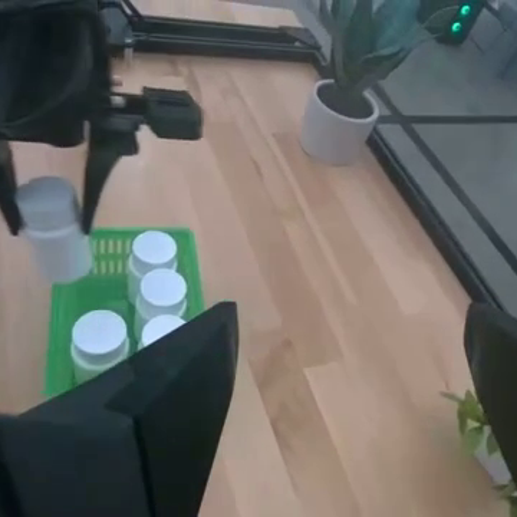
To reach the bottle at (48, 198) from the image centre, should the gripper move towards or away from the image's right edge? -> away from
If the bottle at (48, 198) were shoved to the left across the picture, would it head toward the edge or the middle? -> the edge
